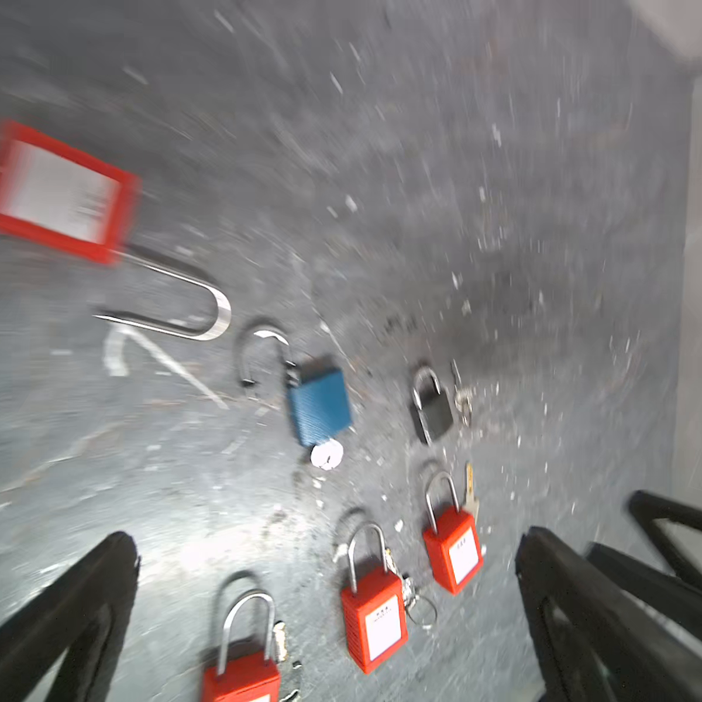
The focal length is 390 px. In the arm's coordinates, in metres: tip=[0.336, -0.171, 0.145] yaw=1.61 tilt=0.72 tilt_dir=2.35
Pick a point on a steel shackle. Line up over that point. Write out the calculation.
Steel shackle: at (254, 593)
Spot straight below the gripper: (185, 435)
Gap right in the picture ≈ 0.038 m
Gap up in the picture ≈ -0.093 m
Picture right, in the arm's axes = (cos(yaw), sin(yaw)) = (cos(1.61), sin(1.61)) = (-0.039, 0.999)
Picture up, in the arm's axes = (-sin(yaw), cos(yaw)) = (-0.999, -0.039)
Move = gap right · picture right + gap up · picture up = 0.038 · (-0.039, 0.999) + (-0.093) · (-0.999, -0.039) = (0.091, 0.042) m
Target = tip + move = (0.336, -0.171) + (0.091, 0.042) = (0.427, -0.129) m
Distance to move = √(0.091² + 0.042²) = 0.100 m
Lined up before moving (within 0.02 m)? 0.100 ≥ 0.02, so no
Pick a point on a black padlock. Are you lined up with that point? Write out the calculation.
Black padlock: at (429, 403)
Spot straight below the gripper: (185, 435)
Gap right in the picture ≈ 0.172 m
Gap up in the picture ≈ 0.000 m
Picture right, in the arm's axes = (cos(yaw), sin(yaw)) = (cos(1.61), sin(1.61)) = (-0.039, 0.999)
Picture up, in the arm's axes = (-sin(yaw), cos(yaw)) = (-0.999, -0.039)
Move = gap right · picture right + gap up · picture up = 0.172 · (-0.039, 0.999) + 0.000 · (-0.999, -0.039) = (-0.007, 0.172) m
Target = tip + move = (0.336, -0.171) + (-0.007, 0.172) = (0.329, 0.001) m
Distance to move = √((-0.007)² + 0.172²) = 0.172 m
Lined up (within 0.02 m)? 0.172 ≥ 0.02, so no
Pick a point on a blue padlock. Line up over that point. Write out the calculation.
Blue padlock: at (320, 417)
Spot straight below the gripper: (185, 435)
Gap right in the picture ≈ 0.076 m
Gap up in the picture ≈ 0.002 m
Picture right, in the arm's axes = (cos(yaw), sin(yaw)) = (cos(1.61), sin(1.61)) = (-0.039, 0.999)
Picture up, in the arm's axes = (-sin(yaw), cos(yaw)) = (-0.999, -0.039)
Move = gap right · picture right + gap up · picture up = 0.076 · (-0.039, 0.999) + 0.002 · (-0.999, -0.039) = (-0.005, 0.076) m
Target = tip + move = (0.336, -0.171) + (-0.005, 0.076) = (0.331, -0.095) m
Distance to move = √((-0.005)² + 0.076²) = 0.076 m
Lined up before moving (within 0.02 m)? 0.076 ≥ 0.02, so no
